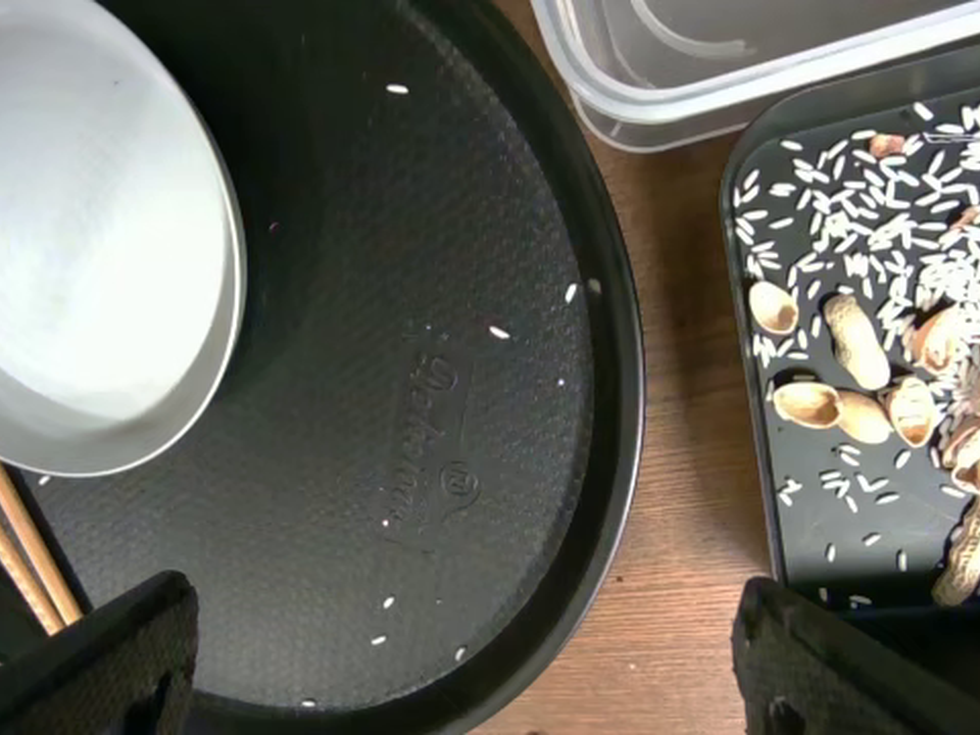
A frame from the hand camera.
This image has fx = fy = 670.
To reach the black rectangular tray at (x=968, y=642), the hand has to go right.
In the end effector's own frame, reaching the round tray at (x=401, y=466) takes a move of 24mm to the left, 71mm down and 145mm forward.
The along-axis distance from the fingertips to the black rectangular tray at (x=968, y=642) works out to 88mm.
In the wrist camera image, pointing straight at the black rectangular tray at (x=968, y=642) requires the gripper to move down.
